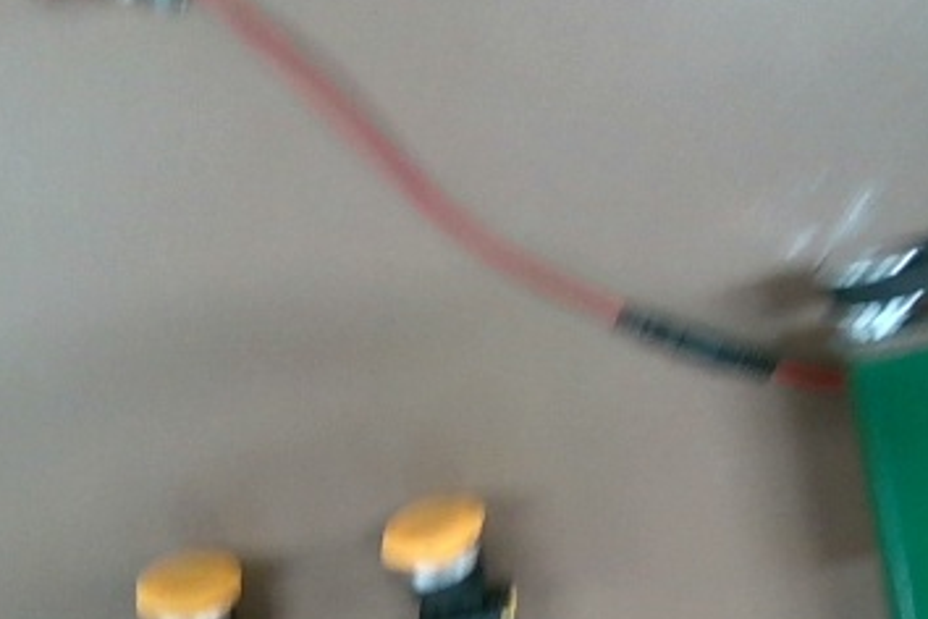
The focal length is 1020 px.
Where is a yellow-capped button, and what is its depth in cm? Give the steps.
Pixel: (433, 531)
Opposite edges: (384, 544), (484, 519)
Apparent size = √((484 − 384)² + (544 − 519)²) = 103 px
True size ≈ 3.7 cm
Depth = focal length × true size ÷ apparent size = 1020 × 3.7 ÷ 103 = 36.6 cm
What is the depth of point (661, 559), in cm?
39.6
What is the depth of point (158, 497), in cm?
39.8
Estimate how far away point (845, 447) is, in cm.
38.3
